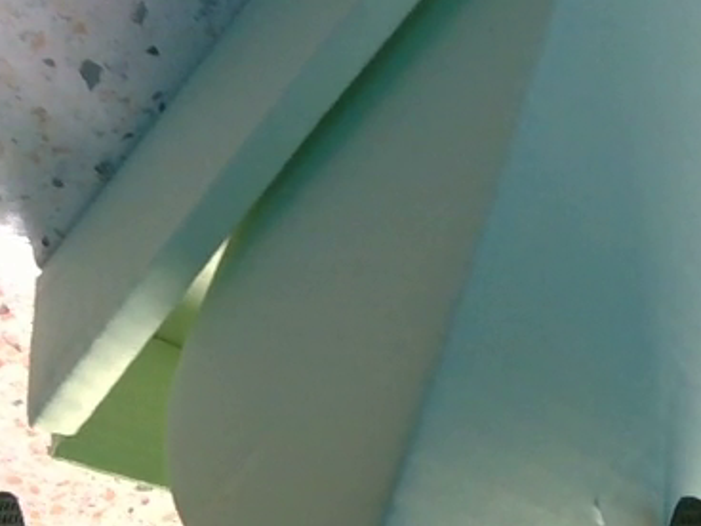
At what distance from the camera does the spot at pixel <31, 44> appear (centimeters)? Close to 10.7 cm.
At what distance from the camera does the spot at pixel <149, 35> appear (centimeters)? Close to 11.3 cm.
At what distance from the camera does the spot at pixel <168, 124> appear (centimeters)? Close to 11.5 cm.
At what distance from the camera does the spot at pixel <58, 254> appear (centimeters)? Close to 12.4 cm.
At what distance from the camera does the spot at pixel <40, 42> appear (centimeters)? Close to 10.7 cm.
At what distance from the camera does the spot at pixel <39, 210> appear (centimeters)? Close to 12.1 cm.
